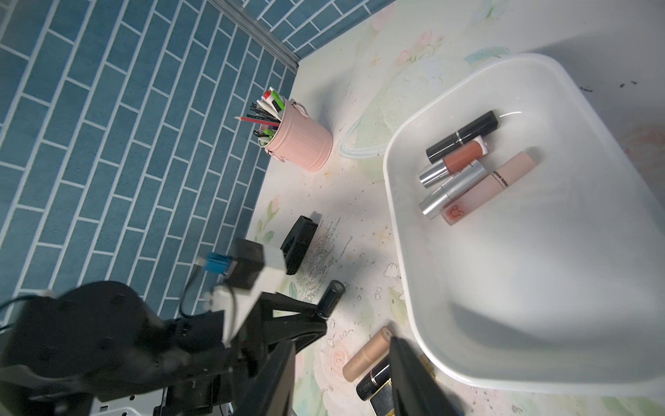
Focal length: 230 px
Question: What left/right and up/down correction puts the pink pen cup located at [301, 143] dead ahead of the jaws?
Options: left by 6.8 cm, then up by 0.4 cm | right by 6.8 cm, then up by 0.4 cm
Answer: left by 6.8 cm, then up by 0.4 cm

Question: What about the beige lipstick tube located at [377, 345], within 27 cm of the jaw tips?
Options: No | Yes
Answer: Yes

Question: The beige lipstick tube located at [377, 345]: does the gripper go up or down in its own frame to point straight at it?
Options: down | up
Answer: down

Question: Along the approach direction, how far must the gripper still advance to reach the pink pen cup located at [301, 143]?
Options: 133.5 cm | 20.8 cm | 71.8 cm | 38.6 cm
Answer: 38.6 cm

